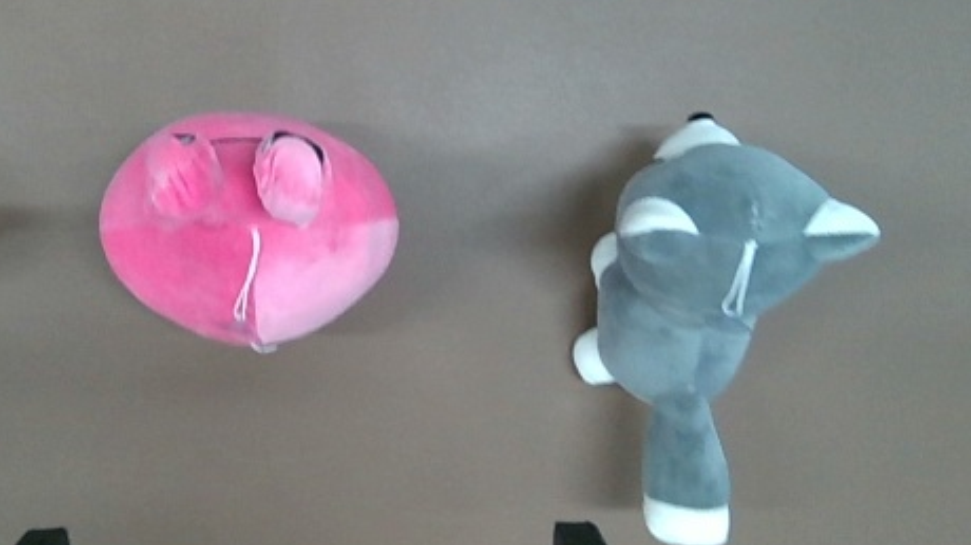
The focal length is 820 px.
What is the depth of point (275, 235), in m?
0.46
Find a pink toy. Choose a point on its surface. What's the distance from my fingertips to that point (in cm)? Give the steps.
Where the fingertips would meet: at (314, 539), depth: about 16.4 cm
Pink toy: at (248, 227), depth: about 45.7 cm
Forward = object depth - fingertip depth = 45.7 - 16.4 = 29.3 cm
Right of the fingertips: about -5.6 cm
Down from the fingertips: about -6.8 cm
Straight-line distance = sqrt(forward^2 + right^2 + down^2) = sqrt(29.3^2 + (-5.6)^2 + (-6.8)^2) = 30.6 cm
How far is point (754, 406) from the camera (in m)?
0.62
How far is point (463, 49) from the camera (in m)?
0.59
